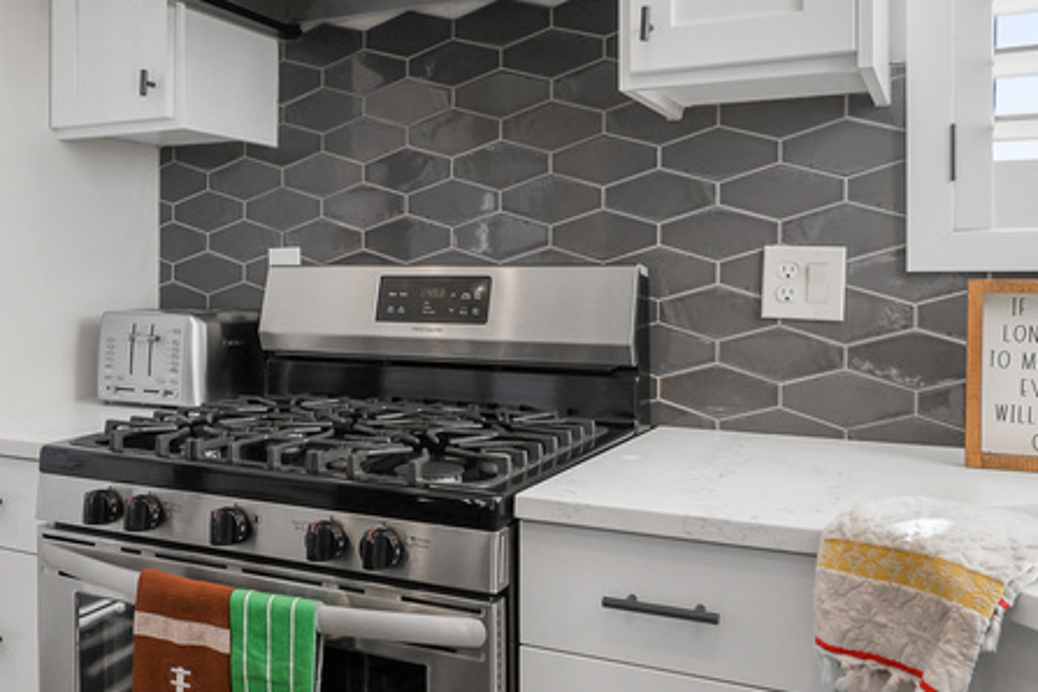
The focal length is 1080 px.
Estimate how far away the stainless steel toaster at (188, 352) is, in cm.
225.4
